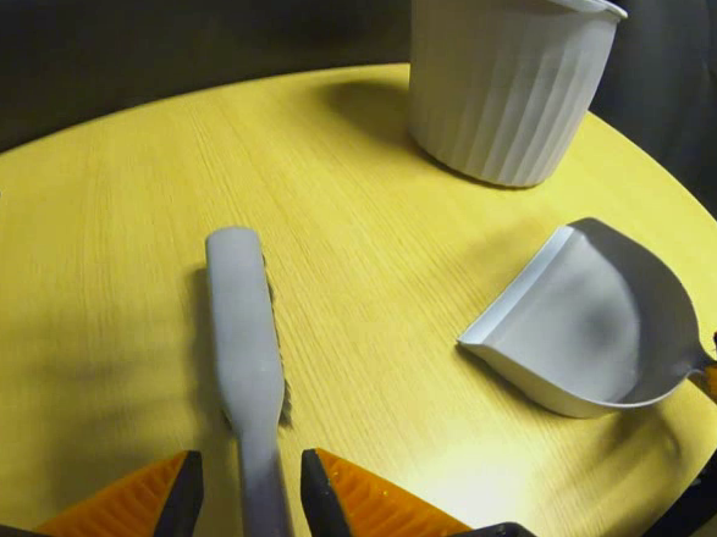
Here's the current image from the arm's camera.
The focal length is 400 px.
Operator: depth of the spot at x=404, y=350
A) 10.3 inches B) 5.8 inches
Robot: A) 10.3 inches
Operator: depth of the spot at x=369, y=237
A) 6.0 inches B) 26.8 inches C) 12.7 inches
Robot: C) 12.7 inches
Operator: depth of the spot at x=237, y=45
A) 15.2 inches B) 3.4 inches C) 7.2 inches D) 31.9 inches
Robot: A) 15.2 inches
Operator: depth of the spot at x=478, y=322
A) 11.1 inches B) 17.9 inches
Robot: A) 11.1 inches
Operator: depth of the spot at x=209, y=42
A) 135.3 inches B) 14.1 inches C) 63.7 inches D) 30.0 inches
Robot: B) 14.1 inches
